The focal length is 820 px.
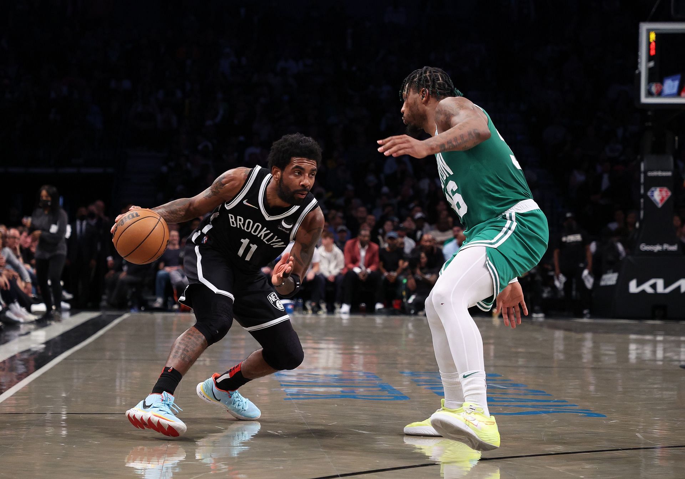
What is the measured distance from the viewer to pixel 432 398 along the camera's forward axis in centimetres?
539

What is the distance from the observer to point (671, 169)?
44.0 ft

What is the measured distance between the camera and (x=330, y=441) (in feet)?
13.0

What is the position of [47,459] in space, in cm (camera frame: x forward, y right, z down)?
(341, -122, 91)

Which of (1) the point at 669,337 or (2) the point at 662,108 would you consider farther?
(2) the point at 662,108

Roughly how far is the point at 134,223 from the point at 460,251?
171 cm

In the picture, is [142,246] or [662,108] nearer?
[142,246]

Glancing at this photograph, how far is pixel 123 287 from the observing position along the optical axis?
14602 mm

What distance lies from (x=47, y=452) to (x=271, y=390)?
226 centimetres

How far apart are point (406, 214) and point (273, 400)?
12380 millimetres

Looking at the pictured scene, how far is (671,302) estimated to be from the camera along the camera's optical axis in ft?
43.9

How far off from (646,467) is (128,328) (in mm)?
8078

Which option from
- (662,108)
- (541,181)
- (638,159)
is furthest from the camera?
(541,181)

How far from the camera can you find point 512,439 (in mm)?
4047

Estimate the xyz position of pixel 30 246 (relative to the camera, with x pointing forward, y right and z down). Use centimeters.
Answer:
(1406, -534, 12)

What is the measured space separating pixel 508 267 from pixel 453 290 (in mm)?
305

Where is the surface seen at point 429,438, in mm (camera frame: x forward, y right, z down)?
(4098, 435, 995)

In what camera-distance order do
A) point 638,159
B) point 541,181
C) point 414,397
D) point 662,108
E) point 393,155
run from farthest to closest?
point 541,181
point 638,159
point 662,108
point 414,397
point 393,155

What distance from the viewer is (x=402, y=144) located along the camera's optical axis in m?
3.48

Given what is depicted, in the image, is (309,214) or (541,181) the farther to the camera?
(541,181)

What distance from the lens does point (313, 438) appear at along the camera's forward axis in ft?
13.1

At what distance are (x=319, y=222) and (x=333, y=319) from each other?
8223 millimetres

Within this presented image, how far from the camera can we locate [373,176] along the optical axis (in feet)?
61.0
